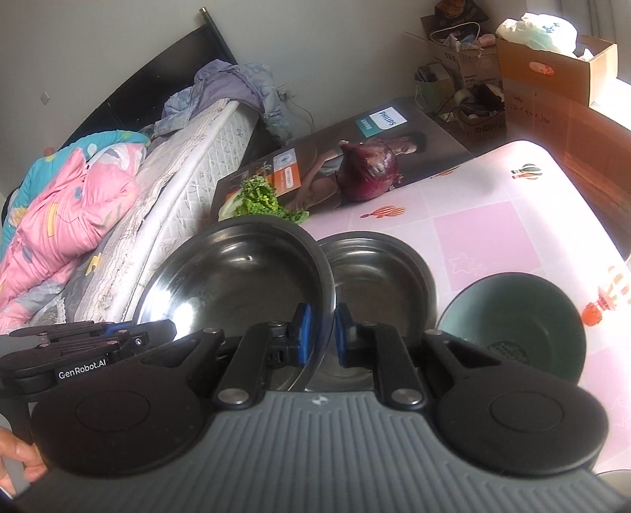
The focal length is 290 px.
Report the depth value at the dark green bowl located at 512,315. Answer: around 18.4 cm
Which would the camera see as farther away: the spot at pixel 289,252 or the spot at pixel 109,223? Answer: the spot at pixel 109,223
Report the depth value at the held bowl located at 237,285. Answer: around 21.1 cm
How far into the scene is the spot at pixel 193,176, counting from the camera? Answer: around 84.1 cm
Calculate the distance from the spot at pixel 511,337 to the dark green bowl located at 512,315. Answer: around 1.8 cm
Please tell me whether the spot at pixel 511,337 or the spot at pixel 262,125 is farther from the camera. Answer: the spot at pixel 262,125
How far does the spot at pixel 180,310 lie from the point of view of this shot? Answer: around 20.5 cm
